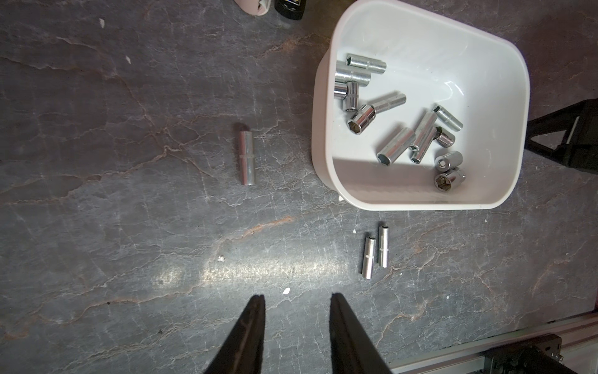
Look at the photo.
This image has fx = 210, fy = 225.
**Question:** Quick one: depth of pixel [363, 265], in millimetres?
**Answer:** 257 mm

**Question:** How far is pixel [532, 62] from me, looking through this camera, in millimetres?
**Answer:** 328 mm

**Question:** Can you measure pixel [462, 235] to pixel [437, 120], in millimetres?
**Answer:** 165 mm

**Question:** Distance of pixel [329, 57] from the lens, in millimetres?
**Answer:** 161 mm

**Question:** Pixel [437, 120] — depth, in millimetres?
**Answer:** 277 mm

